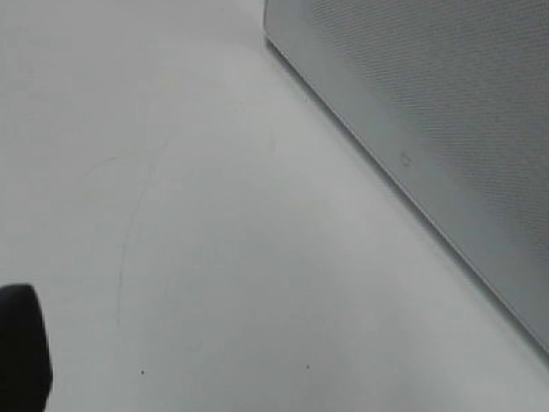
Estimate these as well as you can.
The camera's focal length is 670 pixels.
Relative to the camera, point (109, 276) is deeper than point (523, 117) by 3.4 in.
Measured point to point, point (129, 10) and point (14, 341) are 19.2 in apart.
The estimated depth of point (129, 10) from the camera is 22.0 in.
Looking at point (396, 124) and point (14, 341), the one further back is point (396, 124).
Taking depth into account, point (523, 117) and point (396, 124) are 4.4 in apart.
